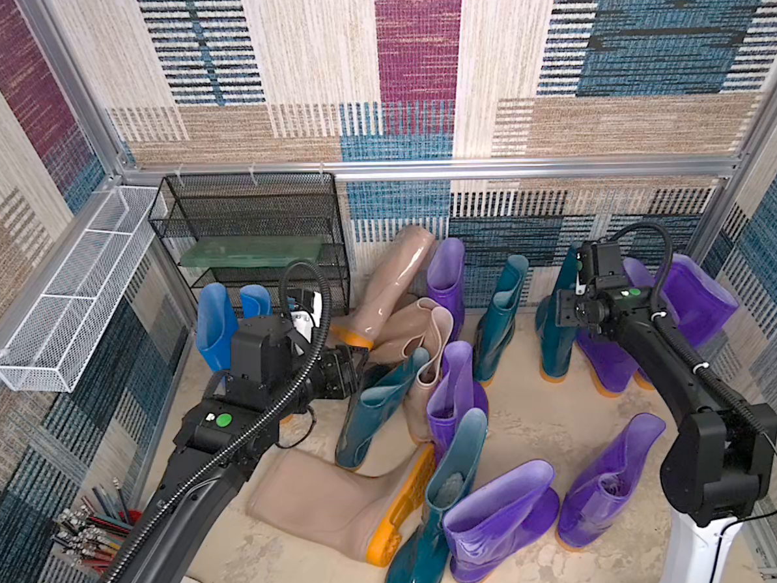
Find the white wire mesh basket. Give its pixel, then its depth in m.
(49, 350), 0.713 m
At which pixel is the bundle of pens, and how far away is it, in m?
(79, 530), 0.727 m
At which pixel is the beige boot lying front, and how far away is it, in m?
(351, 515), 0.861 m
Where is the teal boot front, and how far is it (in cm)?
(417, 570), 79.2 cm
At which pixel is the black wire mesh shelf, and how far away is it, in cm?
(282, 234), 109.7 cm
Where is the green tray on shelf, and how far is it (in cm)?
(204, 252), 100.5 cm
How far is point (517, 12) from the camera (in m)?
0.764
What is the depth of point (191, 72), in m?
0.826
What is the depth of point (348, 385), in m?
0.641
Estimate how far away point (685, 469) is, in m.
0.544
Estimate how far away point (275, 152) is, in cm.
94.0
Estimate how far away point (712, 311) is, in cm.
88.7
